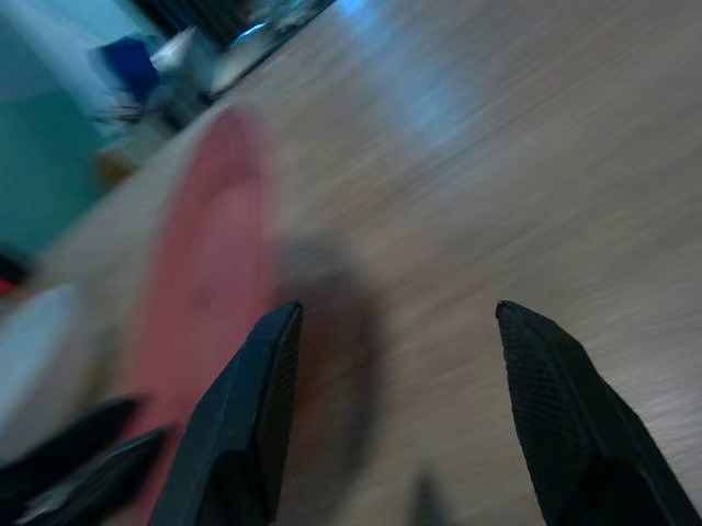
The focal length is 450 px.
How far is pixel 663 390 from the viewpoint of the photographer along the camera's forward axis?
12.3 centimetres

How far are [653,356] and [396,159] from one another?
0.571ft

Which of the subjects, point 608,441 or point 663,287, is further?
point 663,287

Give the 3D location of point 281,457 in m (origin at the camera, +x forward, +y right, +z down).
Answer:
(0.082, -0.013, 0.037)

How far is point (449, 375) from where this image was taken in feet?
0.541

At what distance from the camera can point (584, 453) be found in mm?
65

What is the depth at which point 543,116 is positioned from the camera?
21.3 cm

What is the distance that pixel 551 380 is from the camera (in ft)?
0.248

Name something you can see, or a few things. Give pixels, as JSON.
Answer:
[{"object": "plate", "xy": [214, 297]}]

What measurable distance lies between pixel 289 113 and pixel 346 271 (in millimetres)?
251

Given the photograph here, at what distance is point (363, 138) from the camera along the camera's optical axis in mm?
308

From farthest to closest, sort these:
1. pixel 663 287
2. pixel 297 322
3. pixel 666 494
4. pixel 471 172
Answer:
pixel 471 172
pixel 663 287
pixel 297 322
pixel 666 494

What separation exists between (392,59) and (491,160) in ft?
0.626

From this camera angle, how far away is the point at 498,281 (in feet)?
0.574

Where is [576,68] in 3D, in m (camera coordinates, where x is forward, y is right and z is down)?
(0.221, 0.112, -0.092)

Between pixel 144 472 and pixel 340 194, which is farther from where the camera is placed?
pixel 340 194

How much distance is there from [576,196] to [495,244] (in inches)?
1.40

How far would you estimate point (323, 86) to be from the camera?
1.378ft
